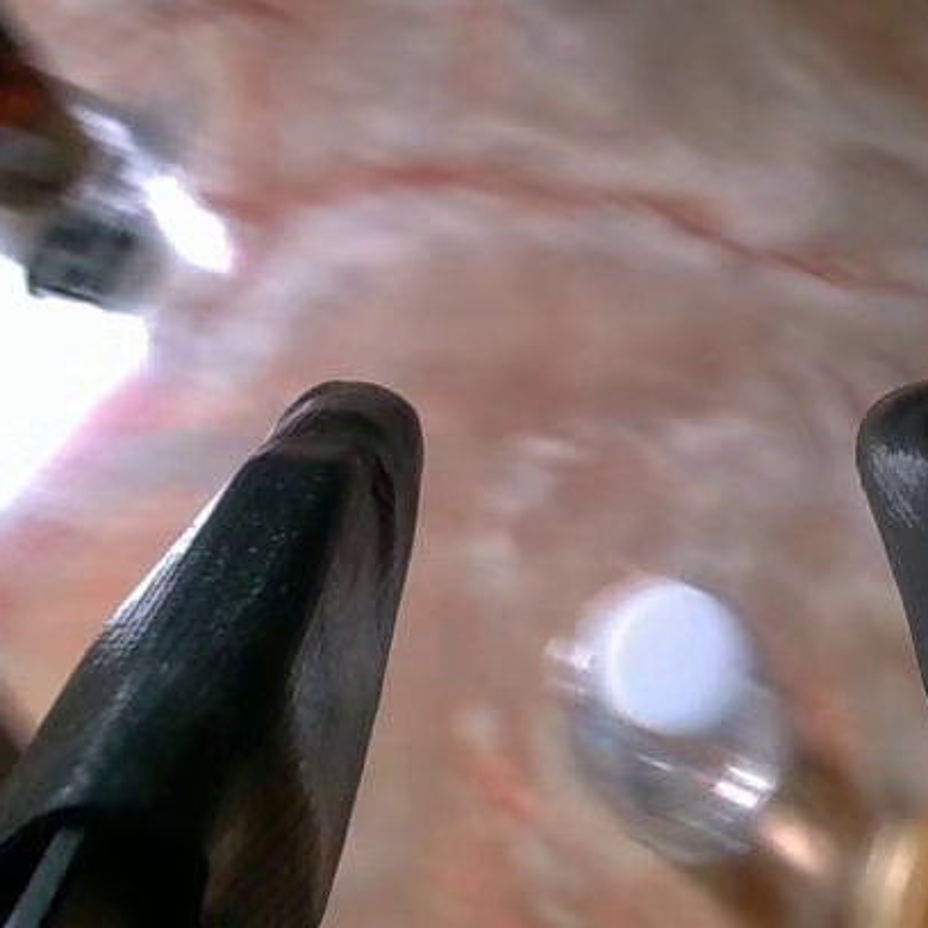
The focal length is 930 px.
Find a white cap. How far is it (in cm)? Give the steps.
Pixel: (669, 649)
Edge pixels: (635, 724), (701, 591)
Apparent span = sqrt((701 - 635)^2 + (724 - 591)^2) = 148 px
Physical span ≈ 2.7 cm
Depth = focal length * physical span / apparent span = 930 * 2.7 / 148 = 17.0 cm
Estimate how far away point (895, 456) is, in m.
0.096
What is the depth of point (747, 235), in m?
0.380
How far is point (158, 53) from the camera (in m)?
0.489
